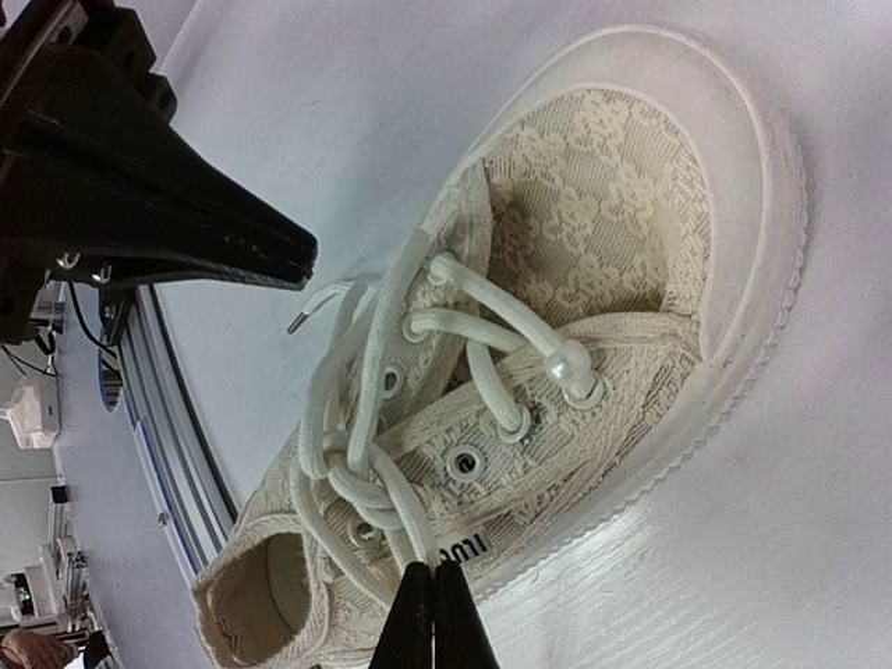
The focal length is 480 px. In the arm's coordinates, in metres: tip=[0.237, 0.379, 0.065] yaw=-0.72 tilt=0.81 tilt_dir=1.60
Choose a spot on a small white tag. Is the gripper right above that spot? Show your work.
Small white tag: at (468, 547)
Spot straight below the gripper: (478, 556)
Offset right in the picture ≈ -0.001 m
Offset up in the picture ≈ 0.003 m
Picture right, in the arm's axes = (cos(yaw), sin(yaw)) = (cos(-0.72), sin(-0.72)) = (0.752, -0.659)
Picture up, in the arm's axes = (-sin(yaw), cos(yaw)) = (0.659, 0.752)
Move = offset right · picture right + offset up · picture up = -0.001 · (0.752, -0.659) + 0.003 · (0.659, 0.752) = (0.001, 0.003) m
Goal = tip + move = (0.237, 0.379) + (0.001, 0.003) = (0.238, 0.382) m
Distance to move = √(0.001² + 0.003²) = 0.003 m
Lined up (within 0.02 m)? 0.003 < 0.02, so yes
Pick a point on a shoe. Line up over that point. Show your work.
Shoe: at (577, 349)
Spot straight below the gripper: (478, 556)
Offset right in the picture ≈ 0.024 m
Offset up in the picture ≈ 0.048 m
Picture right, in the arm's axes = (cos(yaw), sin(yaw)) = (cos(-0.72), sin(-0.72)) = (0.752, -0.659)
Picture up, in the arm's axes = (-sin(yaw), cos(yaw)) = (0.659, 0.752)
Move = offset right · picture right + offset up · picture up = 0.024 · (0.752, -0.659) + 0.048 · (0.659, 0.752) = (0.050, 0.020) m
Goal = tip + move = (0.237, 0.379) + (0.050, 0.020) = (0.287, 0.399) m
Distance to move = √(0.050² + 0.020²) = 0.054 m
Lined up to begin with (within 0.02 m)? 0.054 ≥ 0.02, so no
